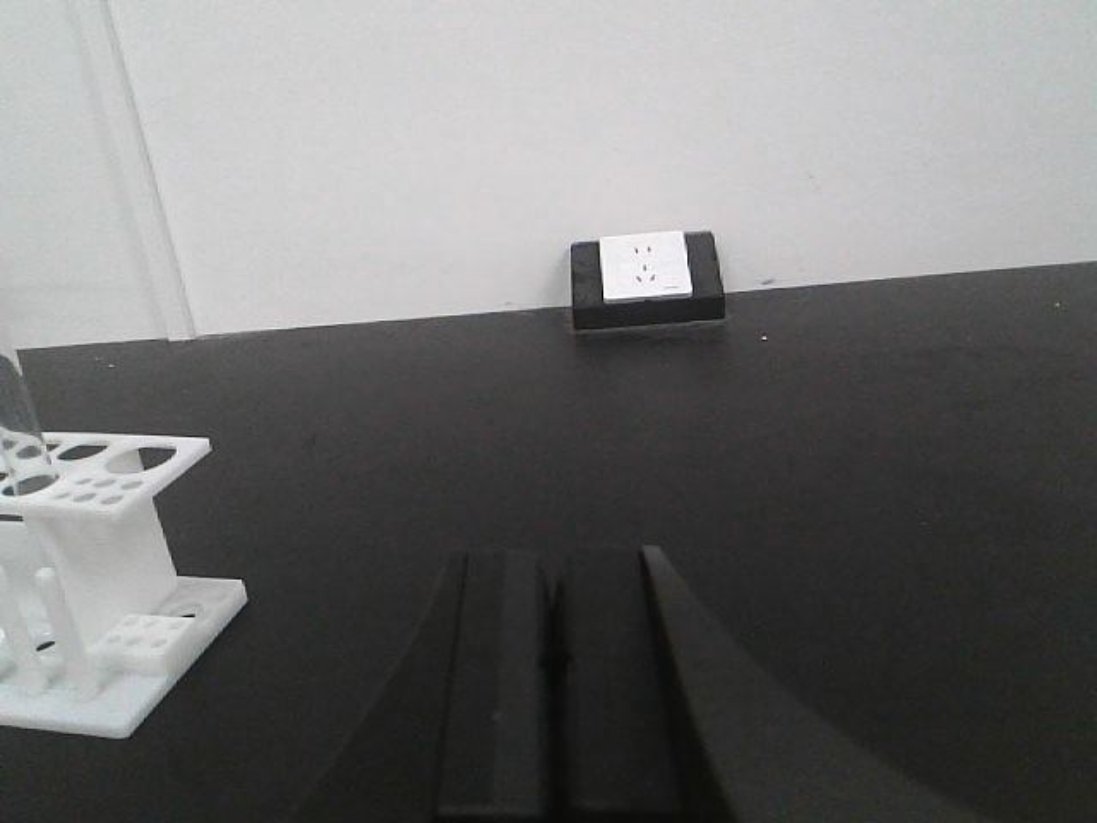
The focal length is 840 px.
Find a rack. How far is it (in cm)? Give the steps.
Pixel: (86, 568)
Endpoints: (124, 434), (124, 738)
Size in the image = 738 - 434 = 304 px
Actual size ≈ 14.3 cm
Depth = focal length * actual size / size in the image = 840 * 14.3 / 304 = 39.5 cm
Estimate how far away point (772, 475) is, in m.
0.510
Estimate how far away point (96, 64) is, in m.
0.834
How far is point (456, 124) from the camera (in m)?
0.847
